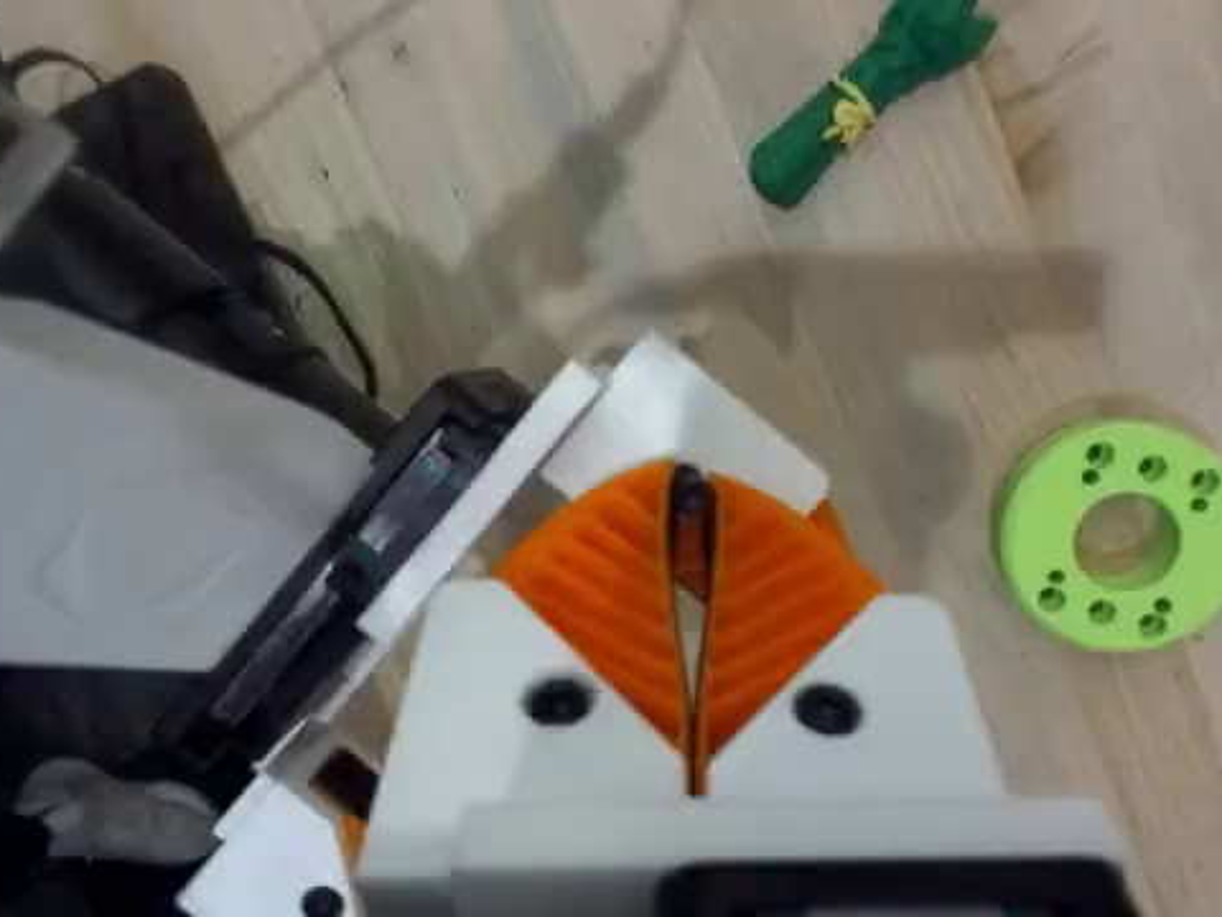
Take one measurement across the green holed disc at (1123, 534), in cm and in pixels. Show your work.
Actual span ~ 8.8 cm
Endpoints: (1123, 421), (1123, 650)
Apparent span = 650 - 421 = 229 px
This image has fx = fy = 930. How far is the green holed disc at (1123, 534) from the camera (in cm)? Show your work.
Depth = focal length * actual span / apparent span = 930 * 8.8 / 229 = 35.7 cm
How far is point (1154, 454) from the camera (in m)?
0.339
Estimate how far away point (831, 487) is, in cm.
37.5
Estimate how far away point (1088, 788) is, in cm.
38.4
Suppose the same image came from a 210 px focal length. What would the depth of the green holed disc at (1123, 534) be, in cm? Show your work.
Depth = focal length * actual span / apparent span = 210 * 8.8 / 229 = 8.1 cm
